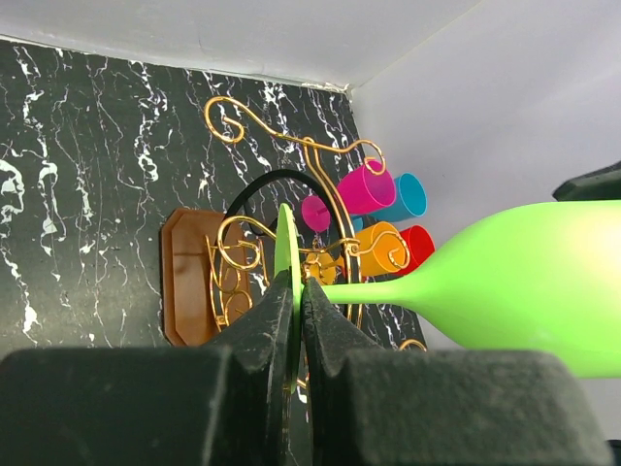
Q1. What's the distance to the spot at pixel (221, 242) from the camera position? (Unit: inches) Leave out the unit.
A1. 20.4

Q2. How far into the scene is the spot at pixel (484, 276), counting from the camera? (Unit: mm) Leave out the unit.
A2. 148

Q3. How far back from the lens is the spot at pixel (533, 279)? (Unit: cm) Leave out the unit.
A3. 14.2

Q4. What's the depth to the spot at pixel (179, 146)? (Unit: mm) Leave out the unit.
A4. 607

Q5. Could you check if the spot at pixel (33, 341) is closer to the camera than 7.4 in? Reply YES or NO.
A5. NO.

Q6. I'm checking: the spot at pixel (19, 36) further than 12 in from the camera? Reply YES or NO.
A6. YES.

